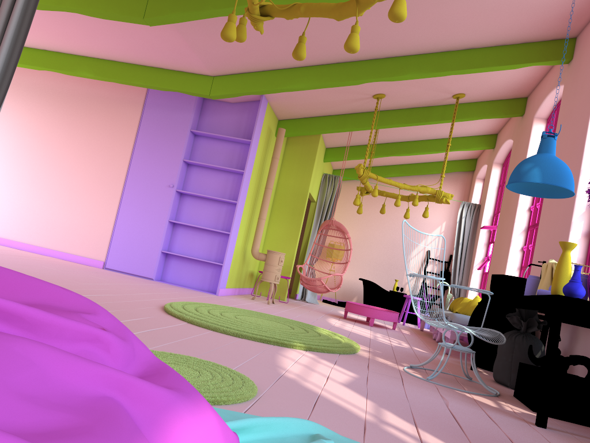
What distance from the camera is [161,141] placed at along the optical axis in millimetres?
7797

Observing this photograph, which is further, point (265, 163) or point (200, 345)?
point (265, 163)

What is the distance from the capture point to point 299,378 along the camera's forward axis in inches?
119

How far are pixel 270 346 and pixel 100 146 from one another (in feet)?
17.8

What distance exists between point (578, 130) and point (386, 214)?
7.14 m

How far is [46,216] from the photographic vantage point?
314 inches

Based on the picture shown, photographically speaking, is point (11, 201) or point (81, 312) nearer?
point (81, 312)

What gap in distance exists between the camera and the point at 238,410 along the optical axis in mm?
2124

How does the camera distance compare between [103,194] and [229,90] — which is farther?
[103,194]

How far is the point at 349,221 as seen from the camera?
41.7 feet

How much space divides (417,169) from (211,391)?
11.0 metres

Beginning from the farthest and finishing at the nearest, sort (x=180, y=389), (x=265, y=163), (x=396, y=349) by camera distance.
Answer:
(x=265, y=163) → (x=396, y=349) → (x=180, y=389)

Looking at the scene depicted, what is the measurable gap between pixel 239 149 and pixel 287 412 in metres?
6.03

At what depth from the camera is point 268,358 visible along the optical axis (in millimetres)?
3416

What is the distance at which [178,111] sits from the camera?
25.6 feet

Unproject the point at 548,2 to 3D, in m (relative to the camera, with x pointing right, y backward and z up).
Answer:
(2.70, -5.45, 2.40)

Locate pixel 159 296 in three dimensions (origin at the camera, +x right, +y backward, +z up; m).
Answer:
(-1.50, -5.68, -0.77)

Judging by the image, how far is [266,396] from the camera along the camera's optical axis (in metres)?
2.43

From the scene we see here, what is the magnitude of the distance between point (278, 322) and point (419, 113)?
489 cm

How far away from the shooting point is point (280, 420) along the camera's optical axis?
1.91 metres

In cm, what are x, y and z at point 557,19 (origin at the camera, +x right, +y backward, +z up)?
(299, -582, 237)

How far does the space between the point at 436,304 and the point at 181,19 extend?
9.03 meters

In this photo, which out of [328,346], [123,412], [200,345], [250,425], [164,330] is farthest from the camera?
[328,346]
